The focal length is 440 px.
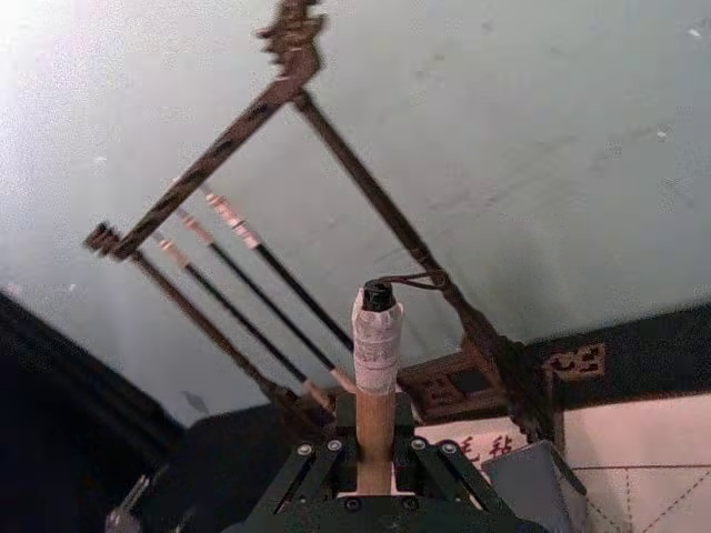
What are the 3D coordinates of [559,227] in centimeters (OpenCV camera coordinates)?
(17.6, -3.4, 37.2)

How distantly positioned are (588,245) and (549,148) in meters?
0.097

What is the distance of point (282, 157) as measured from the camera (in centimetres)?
43.2

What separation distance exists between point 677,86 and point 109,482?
114.4 cm

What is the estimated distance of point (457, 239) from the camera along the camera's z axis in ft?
1.372

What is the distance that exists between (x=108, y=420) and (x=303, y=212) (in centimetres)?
77.6

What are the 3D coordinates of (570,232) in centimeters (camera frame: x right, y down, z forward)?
(18.6, -2.9, 37.2)

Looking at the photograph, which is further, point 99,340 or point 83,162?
point 99,340

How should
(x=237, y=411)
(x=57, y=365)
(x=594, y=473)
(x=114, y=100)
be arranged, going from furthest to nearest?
1. (x=57, y=365)
2. (x=237, y=411)
3. (x=114, y=100)
4. (x=594, y=473)

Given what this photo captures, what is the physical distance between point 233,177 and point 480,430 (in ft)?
1.182

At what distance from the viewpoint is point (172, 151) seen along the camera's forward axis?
18.98 inches

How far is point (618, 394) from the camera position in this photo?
0.348 m

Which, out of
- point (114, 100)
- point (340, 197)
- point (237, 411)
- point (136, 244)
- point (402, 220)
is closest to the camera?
point (402, 220)

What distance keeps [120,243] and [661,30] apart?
0.442 metres

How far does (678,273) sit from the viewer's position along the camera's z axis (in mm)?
358

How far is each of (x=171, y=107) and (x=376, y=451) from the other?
418 mm

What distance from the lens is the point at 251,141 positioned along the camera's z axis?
1.426 feet

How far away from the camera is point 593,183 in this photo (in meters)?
0.339

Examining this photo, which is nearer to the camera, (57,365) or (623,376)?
(623,376)

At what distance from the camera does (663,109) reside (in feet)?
0.958

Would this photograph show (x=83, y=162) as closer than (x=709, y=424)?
No

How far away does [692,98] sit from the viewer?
0.282m

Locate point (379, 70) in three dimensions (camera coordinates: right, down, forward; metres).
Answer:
(0.021, -0.155, 0.344)
